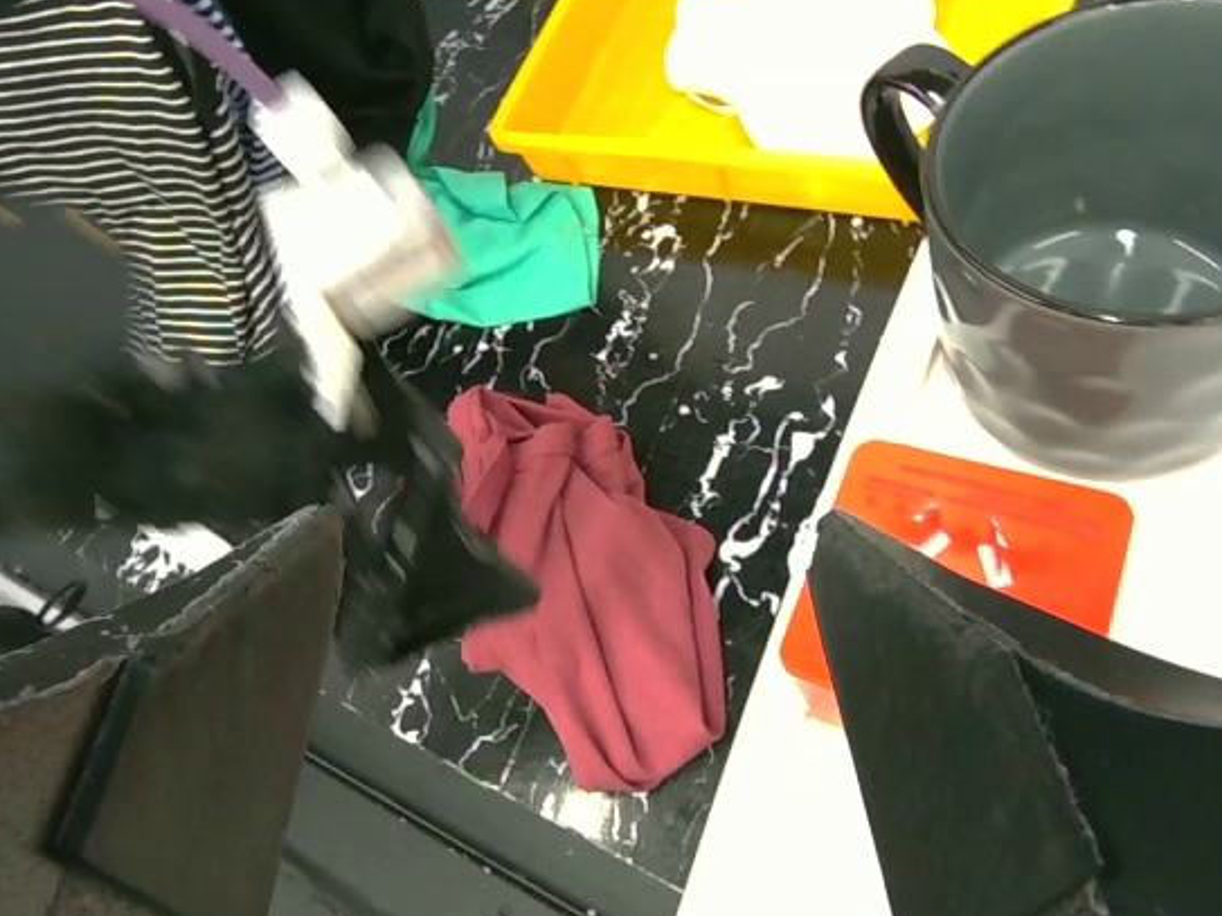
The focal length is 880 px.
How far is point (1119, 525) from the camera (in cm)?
17.7
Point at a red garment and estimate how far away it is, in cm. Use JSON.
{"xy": [617, 653], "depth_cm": 46.6}
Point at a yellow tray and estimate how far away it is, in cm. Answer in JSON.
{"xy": [592, 113], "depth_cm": 71.8}
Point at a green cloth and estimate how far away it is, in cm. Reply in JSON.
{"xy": [527, 237], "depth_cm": 66.3}
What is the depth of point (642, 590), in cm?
47.4
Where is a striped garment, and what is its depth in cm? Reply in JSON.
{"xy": [82, 113], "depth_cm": 54.1}
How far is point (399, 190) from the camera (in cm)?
25.8
